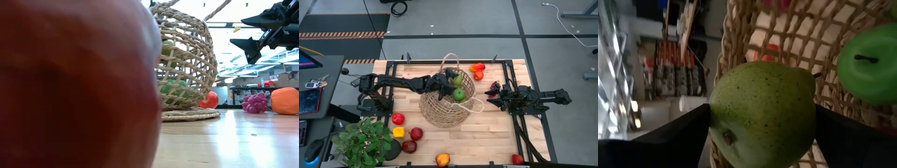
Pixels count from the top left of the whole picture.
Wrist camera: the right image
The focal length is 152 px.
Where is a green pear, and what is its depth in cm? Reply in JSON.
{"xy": [761, 109], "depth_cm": 7.8}
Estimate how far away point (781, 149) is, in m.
0.078
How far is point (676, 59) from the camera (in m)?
4.366
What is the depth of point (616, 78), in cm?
395.6
